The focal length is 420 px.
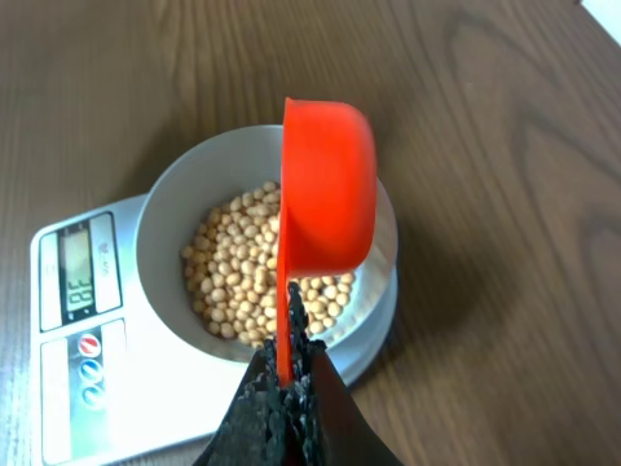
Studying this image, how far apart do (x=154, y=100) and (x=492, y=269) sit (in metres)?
0.28

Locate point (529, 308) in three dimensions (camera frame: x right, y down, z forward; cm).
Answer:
(13.0, 4.5, 26.0)

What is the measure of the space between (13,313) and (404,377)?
0.25 metres

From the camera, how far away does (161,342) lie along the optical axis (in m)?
0.23

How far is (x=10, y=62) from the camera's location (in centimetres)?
35.7

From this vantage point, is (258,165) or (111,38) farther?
(111,38)

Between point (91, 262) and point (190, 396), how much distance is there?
10.8cm

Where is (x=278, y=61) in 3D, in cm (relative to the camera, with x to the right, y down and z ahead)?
(-2.7, -14.3, 34.8)

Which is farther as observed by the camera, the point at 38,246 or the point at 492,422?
the point at 38,246

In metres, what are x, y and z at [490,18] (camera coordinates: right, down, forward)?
(0.152, -0.181, 0.364)

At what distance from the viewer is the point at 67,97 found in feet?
1.11

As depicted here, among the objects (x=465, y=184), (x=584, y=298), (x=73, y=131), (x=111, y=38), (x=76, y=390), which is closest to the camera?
(x=76, y=390)

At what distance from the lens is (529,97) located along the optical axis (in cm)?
32.7

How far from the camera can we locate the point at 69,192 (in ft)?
0.98

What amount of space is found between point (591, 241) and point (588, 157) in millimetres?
65

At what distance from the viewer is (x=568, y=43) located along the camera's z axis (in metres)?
0.35

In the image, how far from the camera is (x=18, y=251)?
10.97 inches

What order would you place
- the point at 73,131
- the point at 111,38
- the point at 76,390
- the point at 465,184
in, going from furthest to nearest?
the point at 111,38 > the point at 73,131 > the point at 465,184 > the point at 76,390

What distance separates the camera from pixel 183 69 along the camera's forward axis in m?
0.35

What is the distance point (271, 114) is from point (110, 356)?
0.20 meters

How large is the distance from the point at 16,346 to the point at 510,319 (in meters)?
0.30

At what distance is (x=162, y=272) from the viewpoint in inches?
8.00

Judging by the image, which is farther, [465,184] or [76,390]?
[465,184]
